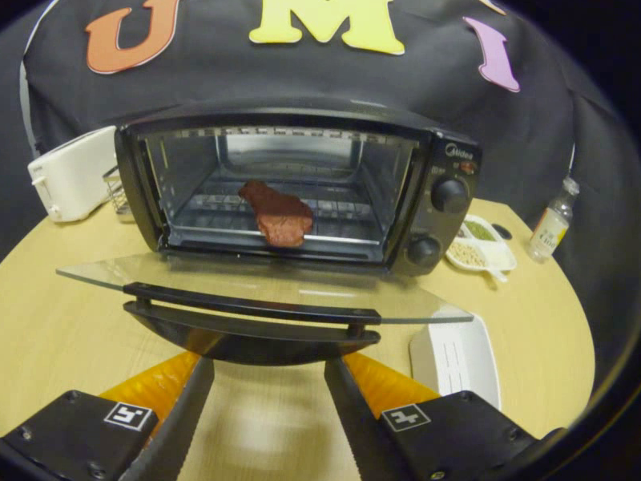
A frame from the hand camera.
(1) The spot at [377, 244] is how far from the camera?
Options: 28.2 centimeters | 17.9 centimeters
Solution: 28.2 centimeters
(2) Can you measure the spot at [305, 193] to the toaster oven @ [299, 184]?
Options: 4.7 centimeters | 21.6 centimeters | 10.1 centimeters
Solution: 4.7 centimeters
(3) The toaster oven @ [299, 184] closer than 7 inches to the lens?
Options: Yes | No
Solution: No
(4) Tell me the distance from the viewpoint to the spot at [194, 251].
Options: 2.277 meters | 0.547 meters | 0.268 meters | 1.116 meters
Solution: 0.268 meters
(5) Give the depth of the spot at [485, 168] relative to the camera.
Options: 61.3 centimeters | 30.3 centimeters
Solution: 61.3 centimeters
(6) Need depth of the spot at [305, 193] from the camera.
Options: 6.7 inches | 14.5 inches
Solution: 14.5 inches
